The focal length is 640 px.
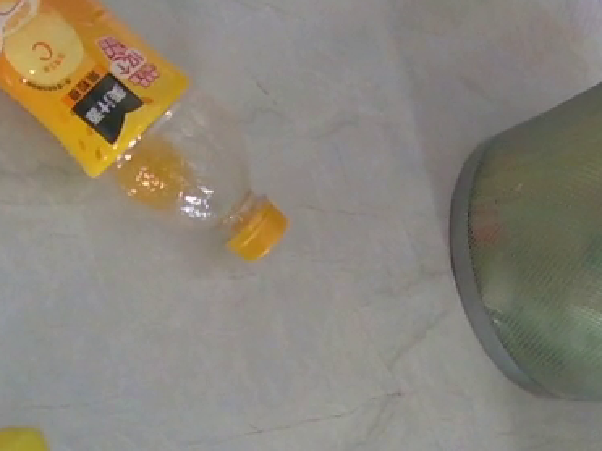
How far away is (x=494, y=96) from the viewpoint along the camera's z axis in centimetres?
50.0

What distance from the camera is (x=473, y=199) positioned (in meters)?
0.431

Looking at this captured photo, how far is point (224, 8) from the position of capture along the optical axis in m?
0.377

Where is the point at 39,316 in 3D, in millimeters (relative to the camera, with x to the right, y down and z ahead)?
(-113, 40, 289)

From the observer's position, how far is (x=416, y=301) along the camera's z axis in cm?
40.7

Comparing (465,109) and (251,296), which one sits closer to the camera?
(251,296)

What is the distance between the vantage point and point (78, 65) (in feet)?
0.872

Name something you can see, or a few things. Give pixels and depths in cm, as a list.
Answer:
- orange-labelled juice bottle (34, 41): 26.1 cm

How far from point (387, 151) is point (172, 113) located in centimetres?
18.3

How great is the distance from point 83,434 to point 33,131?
139mm

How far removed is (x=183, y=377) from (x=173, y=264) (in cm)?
5.6

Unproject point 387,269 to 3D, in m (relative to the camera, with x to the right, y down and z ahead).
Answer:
(0.055, 0.028, 0.400)

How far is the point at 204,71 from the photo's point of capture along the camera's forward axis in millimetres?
361

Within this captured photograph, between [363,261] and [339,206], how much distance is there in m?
0.037

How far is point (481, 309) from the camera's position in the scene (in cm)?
41.8

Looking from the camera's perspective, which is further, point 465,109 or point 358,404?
point 465,109

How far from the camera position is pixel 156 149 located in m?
0.276

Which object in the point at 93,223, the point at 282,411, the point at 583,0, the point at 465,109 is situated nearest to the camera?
the point at 93,223
